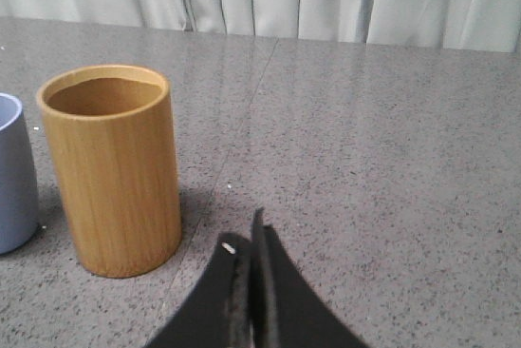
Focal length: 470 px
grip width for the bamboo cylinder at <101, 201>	8 cm
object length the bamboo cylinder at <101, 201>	15 cm
